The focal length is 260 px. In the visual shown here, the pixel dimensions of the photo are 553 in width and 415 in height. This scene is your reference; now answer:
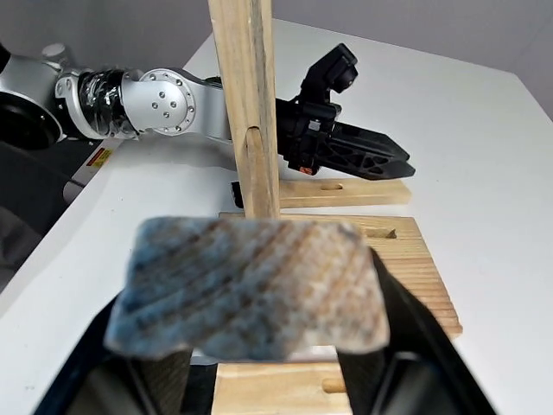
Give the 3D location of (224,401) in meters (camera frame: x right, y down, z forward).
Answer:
(-0.034, 0.132, 0.194)

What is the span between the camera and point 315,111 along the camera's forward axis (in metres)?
0.226

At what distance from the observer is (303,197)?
315 mm

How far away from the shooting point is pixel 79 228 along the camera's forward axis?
0.924 ft

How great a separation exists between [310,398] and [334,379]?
24 millimetres

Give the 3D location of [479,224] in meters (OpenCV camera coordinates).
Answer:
(0.270, 0.002, 0.339)

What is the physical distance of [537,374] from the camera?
239 mm

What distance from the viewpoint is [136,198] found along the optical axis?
1.021 feet

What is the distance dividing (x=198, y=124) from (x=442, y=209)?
12.66 inches

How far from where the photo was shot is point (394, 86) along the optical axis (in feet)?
1.703

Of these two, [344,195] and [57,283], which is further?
[344,195]

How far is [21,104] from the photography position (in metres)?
0.231

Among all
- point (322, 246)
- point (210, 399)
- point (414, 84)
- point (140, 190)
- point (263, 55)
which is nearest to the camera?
point (322, 246)

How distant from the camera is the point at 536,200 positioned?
1.226 ft

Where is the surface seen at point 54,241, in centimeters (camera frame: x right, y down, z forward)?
(-22.3, 2.0, 27.2)

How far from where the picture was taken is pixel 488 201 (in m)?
0.363

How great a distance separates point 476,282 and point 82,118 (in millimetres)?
444

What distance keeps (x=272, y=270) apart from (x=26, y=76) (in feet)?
1.041

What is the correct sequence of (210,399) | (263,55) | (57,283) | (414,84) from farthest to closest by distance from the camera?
1. (414,84)
2. (57,283)
3. (210,399)
4. (263,55)

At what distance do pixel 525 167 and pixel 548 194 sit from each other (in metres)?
0.057

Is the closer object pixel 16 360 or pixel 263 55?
pixel 263 55

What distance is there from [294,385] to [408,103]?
20.07 inches

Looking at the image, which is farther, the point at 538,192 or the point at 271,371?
the point at 538,192
